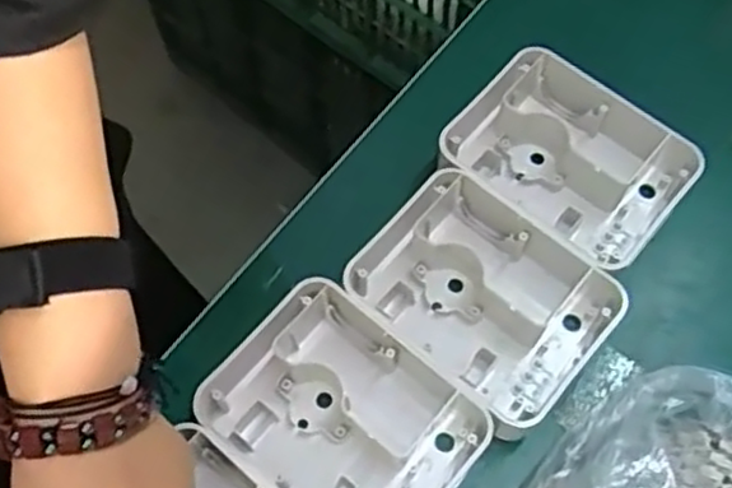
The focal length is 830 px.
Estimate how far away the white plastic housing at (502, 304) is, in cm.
45.8
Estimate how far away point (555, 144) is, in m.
0.468
